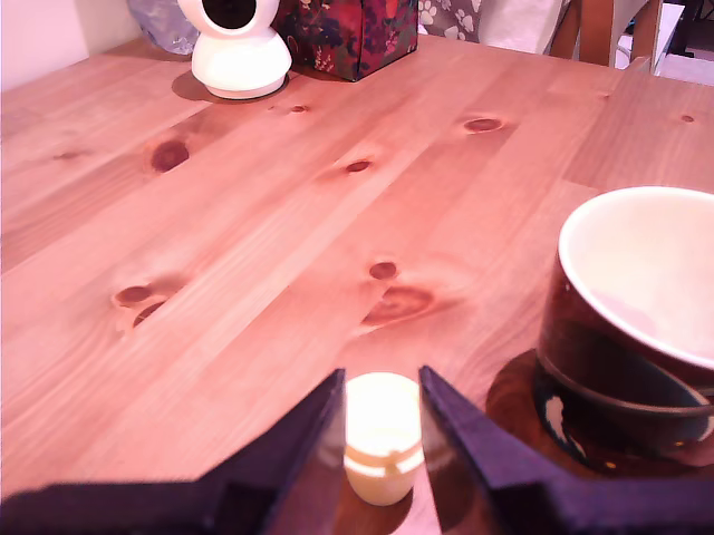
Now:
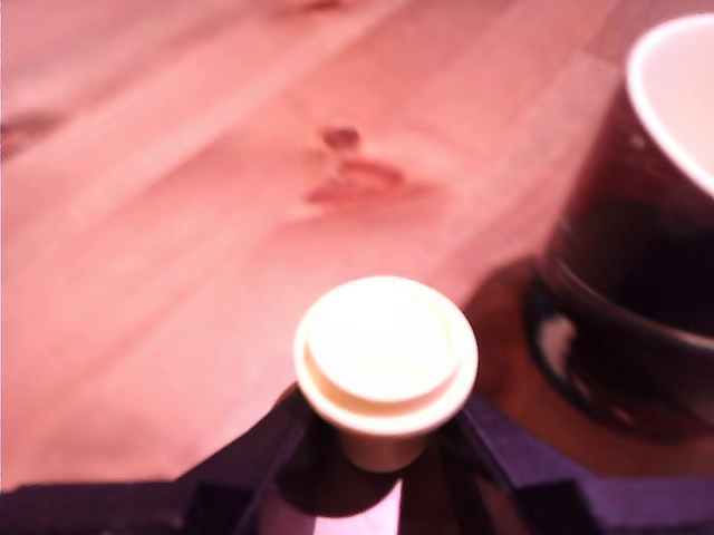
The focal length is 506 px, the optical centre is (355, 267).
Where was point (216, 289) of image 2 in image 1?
hidden
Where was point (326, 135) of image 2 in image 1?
[372, 270]
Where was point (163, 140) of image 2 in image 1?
[257, 287]
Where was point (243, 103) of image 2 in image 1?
[309, 251]
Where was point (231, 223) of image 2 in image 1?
[312, 343]
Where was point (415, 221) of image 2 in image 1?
[444, 329]
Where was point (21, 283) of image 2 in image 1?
[177, 401]
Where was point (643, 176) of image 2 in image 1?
[575, 308]
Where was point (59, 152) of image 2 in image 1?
[188, 303]
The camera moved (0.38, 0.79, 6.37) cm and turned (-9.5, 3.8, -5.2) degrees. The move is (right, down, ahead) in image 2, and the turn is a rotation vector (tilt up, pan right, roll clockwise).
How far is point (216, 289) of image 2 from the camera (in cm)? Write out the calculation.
In image 1: hidden, so can't triangulate
Depth ≈ 14.7 cm
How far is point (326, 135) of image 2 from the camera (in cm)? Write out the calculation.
In image 1: (372, 270)
Lens distortion: small
Without the rotation = (372, 270) rotated by (9.5, -3.8, 5.2) degrees = (342, 186)
Parallax in y = 186 − 135 = 51 px
Pixels from centre = 186 − 267 = -81 px
Depth = (focal length × move down − pixels from centre × move ahead) / parallax = (506 × 0.79 − (-81) × 6.37) / 51 = (399.74 − (-515.97)) / 51 = 915.71 / 51 = 18.0 cm
